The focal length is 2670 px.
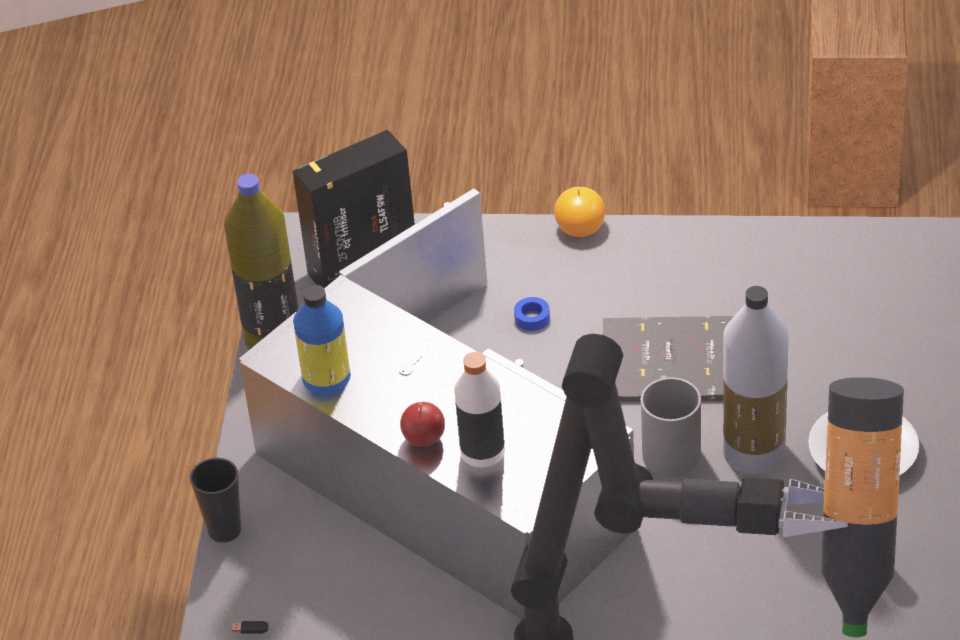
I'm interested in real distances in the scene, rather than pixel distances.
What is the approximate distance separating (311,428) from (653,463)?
48.5cm

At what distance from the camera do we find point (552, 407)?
11.845 ft

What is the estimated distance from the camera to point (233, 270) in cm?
389.1

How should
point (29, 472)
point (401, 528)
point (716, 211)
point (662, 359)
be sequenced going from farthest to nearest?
point (716, 211) > point (29, 472) > point (662, 359) > point (401, 528)

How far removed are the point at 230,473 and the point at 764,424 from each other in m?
0.740

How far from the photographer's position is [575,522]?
11.625 feet

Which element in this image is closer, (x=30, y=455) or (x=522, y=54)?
(x=30, y=455)

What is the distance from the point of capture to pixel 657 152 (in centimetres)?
552.3

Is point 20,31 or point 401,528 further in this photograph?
point 20,31

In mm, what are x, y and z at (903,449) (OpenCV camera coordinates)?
(596, 182, 3758)

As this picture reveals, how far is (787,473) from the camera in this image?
3.754 metres

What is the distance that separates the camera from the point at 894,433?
3143mm

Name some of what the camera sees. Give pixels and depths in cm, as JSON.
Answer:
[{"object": "box", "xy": [352, 203], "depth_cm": 398.1}, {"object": "bottle", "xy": [321, 343], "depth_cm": 358.6}]

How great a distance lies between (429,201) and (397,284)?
1557mm

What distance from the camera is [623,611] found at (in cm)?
359.5

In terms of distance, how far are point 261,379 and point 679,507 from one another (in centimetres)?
73.9

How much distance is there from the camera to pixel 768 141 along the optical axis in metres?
5.526

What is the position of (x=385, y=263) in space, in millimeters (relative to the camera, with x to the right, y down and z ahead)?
(-137, -82, 3868)
